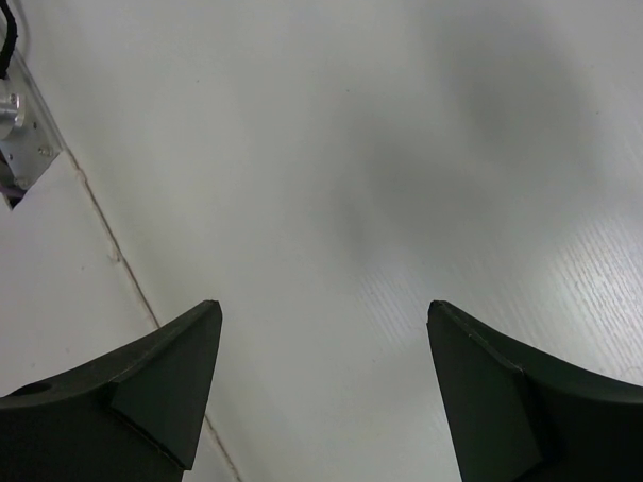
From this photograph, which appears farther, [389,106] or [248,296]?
[248,296]

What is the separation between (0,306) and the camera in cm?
53.8

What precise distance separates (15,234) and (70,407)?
0.54 metres

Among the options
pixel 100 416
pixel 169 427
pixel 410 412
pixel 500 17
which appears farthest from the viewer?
pixel 410 412

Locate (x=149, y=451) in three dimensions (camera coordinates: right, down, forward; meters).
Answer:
(-0.037, 0.046, 0.090)

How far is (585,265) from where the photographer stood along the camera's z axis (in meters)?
0.24

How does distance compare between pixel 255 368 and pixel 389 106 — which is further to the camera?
pixel 255 368

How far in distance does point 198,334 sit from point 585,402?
0.327 ft

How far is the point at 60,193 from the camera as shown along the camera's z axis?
44.2 centimetres

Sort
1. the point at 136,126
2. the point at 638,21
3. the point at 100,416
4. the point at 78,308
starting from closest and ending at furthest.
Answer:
the point at 100,416, the point at 638,21, the point at 136,126, the point at 78,308

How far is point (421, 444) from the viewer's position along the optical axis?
30.8 centimetres

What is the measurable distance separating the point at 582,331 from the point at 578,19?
17.8 cm

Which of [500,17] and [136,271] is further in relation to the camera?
[136,271]

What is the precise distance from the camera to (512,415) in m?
0.08

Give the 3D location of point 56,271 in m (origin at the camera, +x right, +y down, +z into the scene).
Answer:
(-0.295, 0.034, 0.469)

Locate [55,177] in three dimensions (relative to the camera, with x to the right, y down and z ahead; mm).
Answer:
(-278, -66, 441)

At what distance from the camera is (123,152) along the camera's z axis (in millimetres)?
397

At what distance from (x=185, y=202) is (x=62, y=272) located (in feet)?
0.67

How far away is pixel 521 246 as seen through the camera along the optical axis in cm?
25.5

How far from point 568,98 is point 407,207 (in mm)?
112

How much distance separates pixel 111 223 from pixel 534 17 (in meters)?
0.40

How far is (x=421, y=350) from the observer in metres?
0.30

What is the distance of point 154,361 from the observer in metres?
0.09
